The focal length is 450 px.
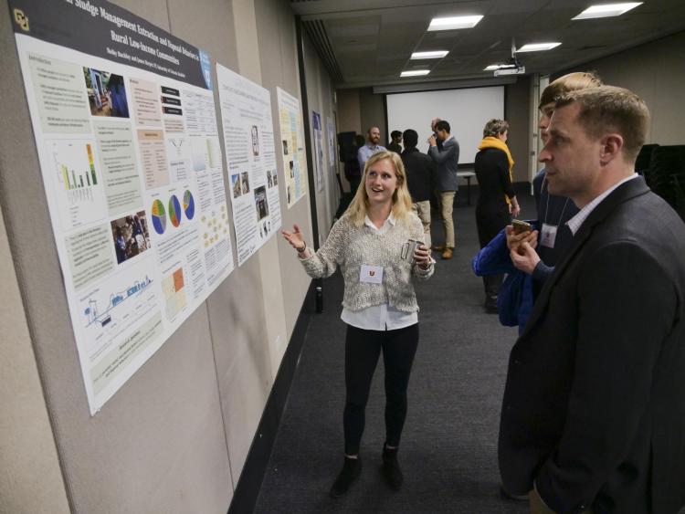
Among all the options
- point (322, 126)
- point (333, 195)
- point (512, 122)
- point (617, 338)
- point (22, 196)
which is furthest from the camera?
point (512, 122)

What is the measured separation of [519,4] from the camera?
15.2 feet

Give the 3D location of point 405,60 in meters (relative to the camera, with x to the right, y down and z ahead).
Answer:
(1.07, -3.37, 7.65)

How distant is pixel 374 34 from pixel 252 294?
4.64 meters

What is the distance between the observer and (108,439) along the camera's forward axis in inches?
34.5

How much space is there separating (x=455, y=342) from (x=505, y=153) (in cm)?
150

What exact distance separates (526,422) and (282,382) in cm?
171

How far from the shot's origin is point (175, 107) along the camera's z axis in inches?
48.3

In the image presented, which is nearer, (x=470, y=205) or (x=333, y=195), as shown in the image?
(x=333, y=195)

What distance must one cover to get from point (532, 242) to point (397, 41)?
5418mm

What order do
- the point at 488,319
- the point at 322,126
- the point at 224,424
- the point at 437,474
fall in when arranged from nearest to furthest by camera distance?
the point at 224,424 → the point at 437,474 → the point at 488,319 → the point at 322,126

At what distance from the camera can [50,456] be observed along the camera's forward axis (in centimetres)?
72

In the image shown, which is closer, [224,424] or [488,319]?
[224,424]

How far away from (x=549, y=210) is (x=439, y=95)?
10.2 meters

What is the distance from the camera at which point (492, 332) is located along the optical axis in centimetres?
331

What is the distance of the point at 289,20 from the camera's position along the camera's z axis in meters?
3.78

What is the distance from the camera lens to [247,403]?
6.01ft

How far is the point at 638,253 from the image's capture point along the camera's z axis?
0.79m

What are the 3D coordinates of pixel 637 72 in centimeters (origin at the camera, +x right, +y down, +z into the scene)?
(507, -317, 765)

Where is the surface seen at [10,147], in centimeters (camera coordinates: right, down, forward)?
(-50, -16, 67)

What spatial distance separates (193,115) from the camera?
1.35 m

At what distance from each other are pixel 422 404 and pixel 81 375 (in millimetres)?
1989

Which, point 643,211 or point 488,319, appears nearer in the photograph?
point 643,211
